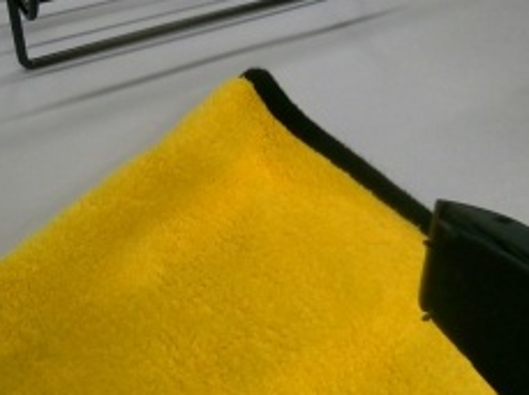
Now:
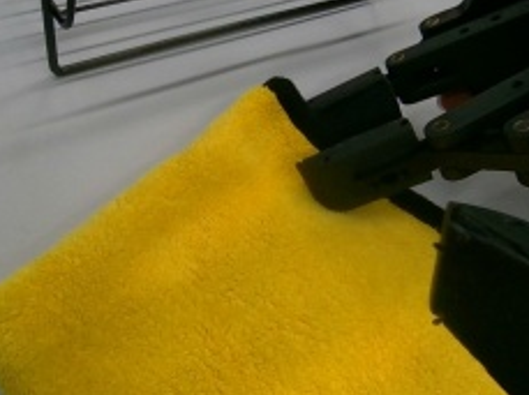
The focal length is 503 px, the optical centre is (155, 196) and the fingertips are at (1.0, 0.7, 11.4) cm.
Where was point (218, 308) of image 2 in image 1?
[184, 315]
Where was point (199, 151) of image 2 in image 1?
[170, 147]
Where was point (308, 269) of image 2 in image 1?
[280, 272]
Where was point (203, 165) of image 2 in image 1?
[173, 162]
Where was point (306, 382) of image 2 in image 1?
[273, 393]
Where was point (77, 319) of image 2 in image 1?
[34, 328]
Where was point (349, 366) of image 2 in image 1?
[319, 376]
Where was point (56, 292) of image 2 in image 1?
[12, 300]
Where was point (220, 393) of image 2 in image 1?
out of view
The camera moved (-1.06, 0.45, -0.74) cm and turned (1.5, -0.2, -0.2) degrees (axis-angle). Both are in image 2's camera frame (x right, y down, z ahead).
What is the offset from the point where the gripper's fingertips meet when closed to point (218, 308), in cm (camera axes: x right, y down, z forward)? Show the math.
Match in image 1: (184, 315)
Lens distortion: small
With the camera's turn undone = (184, 315) rotated by (-1.5, 0.2, 0.2) degrees = (186, 329)
Disparity in x = 186 - 218 = -32 px
Pixels from centre = 186 - 155 = 31 px
Depth = (focal length · move right - pixels from centre · move ahead) / disparity = (503 · (-1.06) - 31 · (-0.74)) / (-32) = (-533.18 - (-22.94)) / (-32) = -510.24 / (-32) = 15.9 cm
Right of the camera = (x - centre x) · depth / focal length = (218 - 155) · 15.9 / 503 = 2.0 cm
Down from the camera = (y - centre y) · depth / focal length = (308 - 196) · 15.9 / 503 = 3.5 cm
From the fingertips = (right, down, depth) - fingertips = (2.0, 3.5, 15.9) - (1.0, 0.7, 11.4) = (1.0, 2.8, 4.5) cm
Between the fingers? no
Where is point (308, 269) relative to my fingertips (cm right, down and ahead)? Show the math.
Match in image 1: (280, 272)
Lens distortion: small
With the camera's turn undone = (280, 272) rotated by (-1.5, 0.2, 0.2) degrees = (282, 286)
Disparity in x = 282 - 308 = -26 px
Pixels from centre = 282 - 155 = 127 px
Depth = (focal length · move right - pixels from centre · move ahead) / disparity = (503 · (-1.06) - 127 · (-0.74)) / (-26) = (-533.18 - (-93.98)) / (-26) = -439.2 / (-26) = 16.9 cm
Right of the camera = (x - centre x) · depth / focal length = (308 - 155) · 16.9 / 503 = 5.1 cm
Down from the camera = (y - centre y) · depth / focal length = (269 - 196) · 16.9 / 503 = 2.5 cm
From the fingertips = (right, down, depth) - fingertips = (5.1, 2.5, 16.9) - (1.0, 0.7, 11.4) = (4.1, 1.8, 5.5) cm
Between the fingers? no
